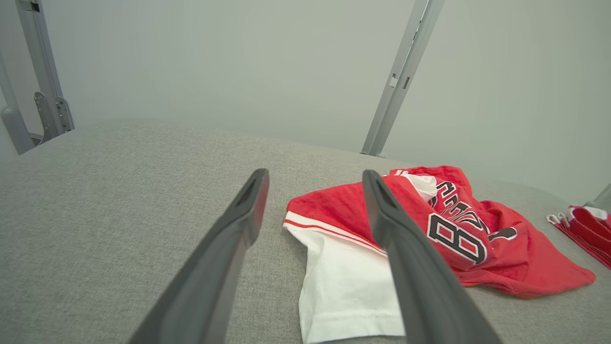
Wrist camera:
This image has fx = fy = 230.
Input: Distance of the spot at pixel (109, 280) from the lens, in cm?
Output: 17cm
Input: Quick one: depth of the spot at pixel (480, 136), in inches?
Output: 31in
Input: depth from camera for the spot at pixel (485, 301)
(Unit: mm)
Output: 226mm
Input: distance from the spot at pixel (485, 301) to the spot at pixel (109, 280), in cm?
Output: 34cm
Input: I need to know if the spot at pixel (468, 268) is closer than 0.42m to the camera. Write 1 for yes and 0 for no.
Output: 1
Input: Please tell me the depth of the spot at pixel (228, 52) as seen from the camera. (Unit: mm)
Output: 643mm
